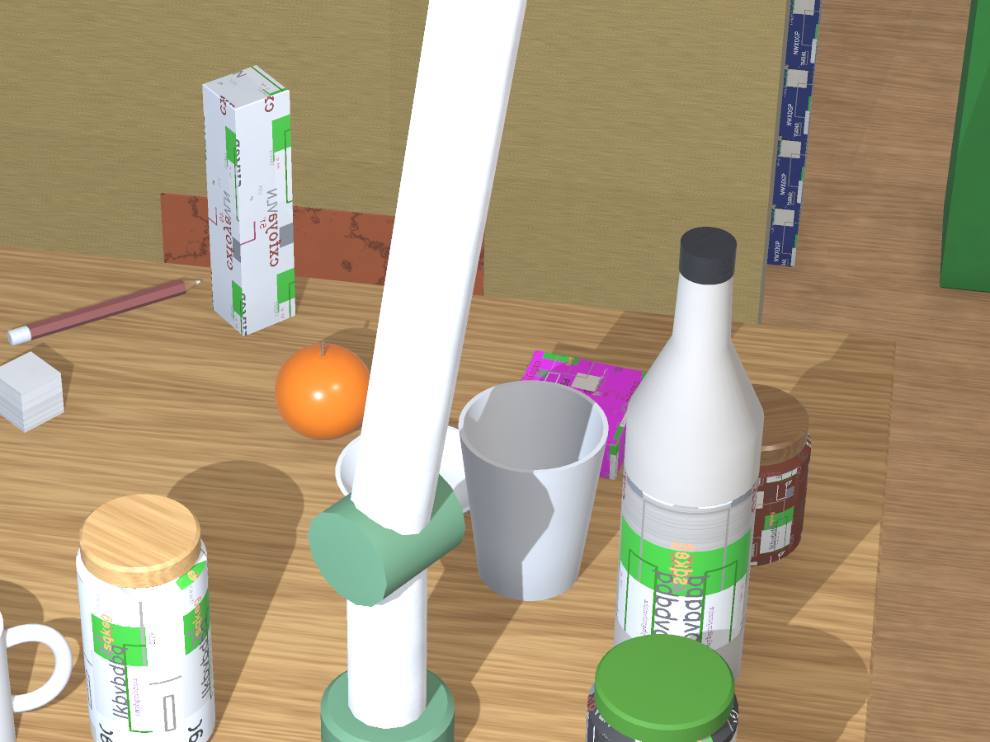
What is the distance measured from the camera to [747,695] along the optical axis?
1.732m

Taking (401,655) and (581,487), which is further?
(581,487)

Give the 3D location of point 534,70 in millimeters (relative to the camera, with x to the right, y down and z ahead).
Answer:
(40, -303, 2990)

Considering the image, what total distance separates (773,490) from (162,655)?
1.292 ft

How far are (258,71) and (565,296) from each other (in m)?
1.246

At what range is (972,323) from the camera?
3405 millimetres

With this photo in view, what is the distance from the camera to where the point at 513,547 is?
176.4 centimetres

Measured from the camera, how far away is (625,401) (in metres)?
1.908

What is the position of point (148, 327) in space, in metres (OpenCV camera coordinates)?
(-0.235, -0.029, 2.010)

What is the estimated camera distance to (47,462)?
6.210 feet

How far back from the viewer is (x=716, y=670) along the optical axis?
5.206 feet

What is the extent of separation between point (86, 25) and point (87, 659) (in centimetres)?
149.8

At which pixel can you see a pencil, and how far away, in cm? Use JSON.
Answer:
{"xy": [100, 311], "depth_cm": 201.0}

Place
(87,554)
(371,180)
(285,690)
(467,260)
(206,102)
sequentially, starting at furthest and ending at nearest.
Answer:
(371,180) > (206,102) > (285,690) > (87,554) > (467,260)

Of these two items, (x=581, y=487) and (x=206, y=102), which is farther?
(x=206, y=102)

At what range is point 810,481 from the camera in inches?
74.47

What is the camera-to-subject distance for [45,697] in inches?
66.23

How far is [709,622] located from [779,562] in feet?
0.494

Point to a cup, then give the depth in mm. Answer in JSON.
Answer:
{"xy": [527, 504], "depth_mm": 1737}
